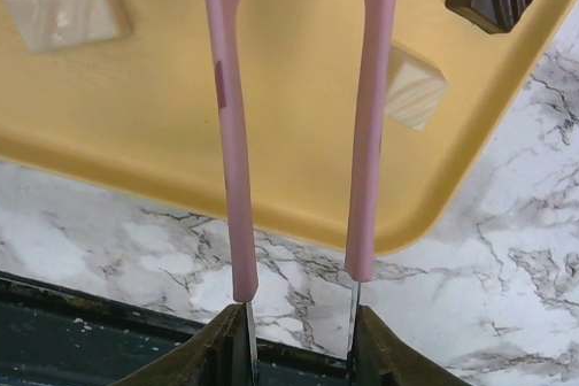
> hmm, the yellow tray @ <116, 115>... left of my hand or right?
Left.
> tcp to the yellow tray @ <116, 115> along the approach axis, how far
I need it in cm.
~8.5 cm.
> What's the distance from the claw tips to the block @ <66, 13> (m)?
~0.130 m.
